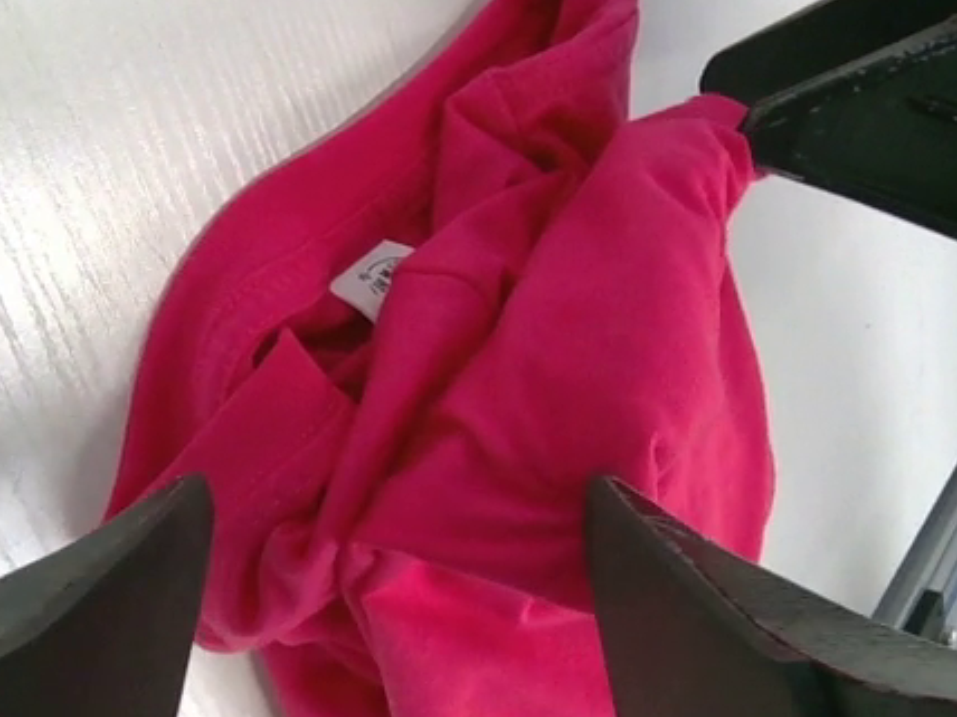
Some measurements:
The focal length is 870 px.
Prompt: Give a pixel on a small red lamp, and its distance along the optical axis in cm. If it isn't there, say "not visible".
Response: not visible

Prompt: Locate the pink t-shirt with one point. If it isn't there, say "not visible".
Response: x=466, y=427

